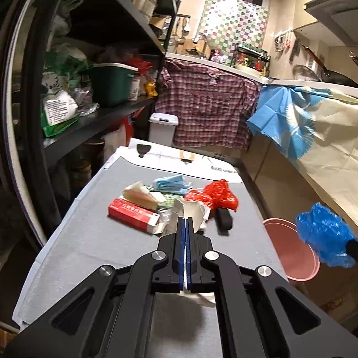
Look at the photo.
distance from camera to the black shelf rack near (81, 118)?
Roughly 15.0 inches.

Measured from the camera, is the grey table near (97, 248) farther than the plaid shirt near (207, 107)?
No

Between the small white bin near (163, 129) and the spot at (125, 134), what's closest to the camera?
The spot at (125, 134) is nearer the lens.

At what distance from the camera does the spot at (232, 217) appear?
16.1 inches.

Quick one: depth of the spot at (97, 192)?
The spot at (97, 192) sits about 14.4 inches away.

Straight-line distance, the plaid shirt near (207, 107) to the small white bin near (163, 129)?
About 15.9 inches.

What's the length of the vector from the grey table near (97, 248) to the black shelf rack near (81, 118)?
Looks like 13.0 inches.

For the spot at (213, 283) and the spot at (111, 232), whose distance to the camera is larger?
It's the spot at (111, 232).

